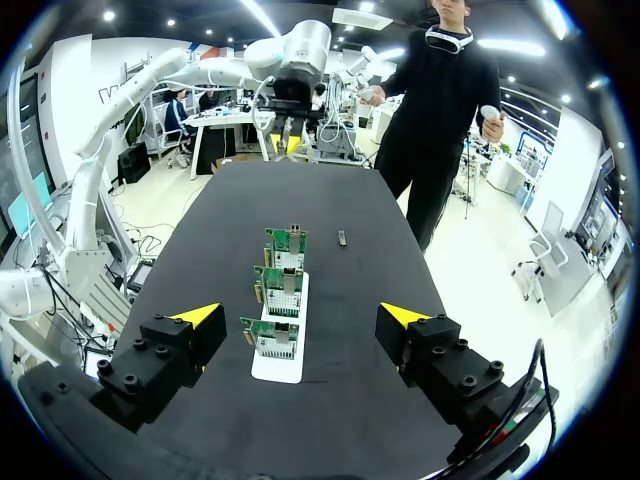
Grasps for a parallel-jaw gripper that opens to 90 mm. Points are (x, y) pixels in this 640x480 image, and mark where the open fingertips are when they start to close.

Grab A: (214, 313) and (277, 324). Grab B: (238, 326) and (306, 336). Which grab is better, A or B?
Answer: B

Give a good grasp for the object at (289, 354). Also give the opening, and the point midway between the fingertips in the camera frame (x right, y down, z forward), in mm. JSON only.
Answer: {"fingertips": [[236, 325], [308, 339]], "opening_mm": 88, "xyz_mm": [-43, 115, 222]}

